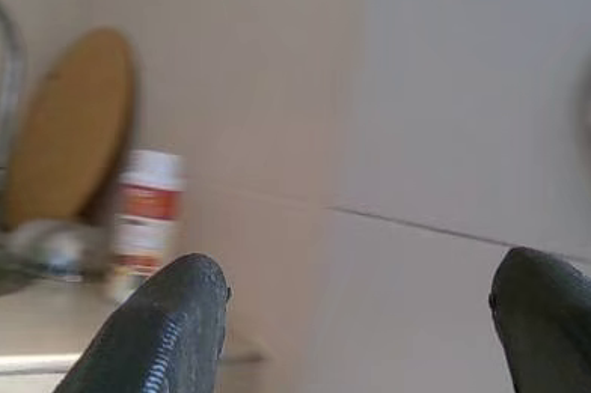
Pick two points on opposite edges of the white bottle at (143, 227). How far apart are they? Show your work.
True span ≈ 5.0 cm
Opposite edges: (116, 224), (176, 232)
Span in the image = √((176 − 116)² + (232 − 224)²) = 61 px
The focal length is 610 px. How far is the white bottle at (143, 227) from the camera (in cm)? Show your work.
Depth = focal length × true span / span in the image = 610 × 5.0 / 61 = 50.0 cm
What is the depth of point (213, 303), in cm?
8.5
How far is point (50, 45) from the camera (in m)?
0.843
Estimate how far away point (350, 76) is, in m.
0.478
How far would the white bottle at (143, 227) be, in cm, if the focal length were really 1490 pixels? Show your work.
Depth = focal length × true span / span in the image = 1490 × 5.0 / 61 = 122.1 cm
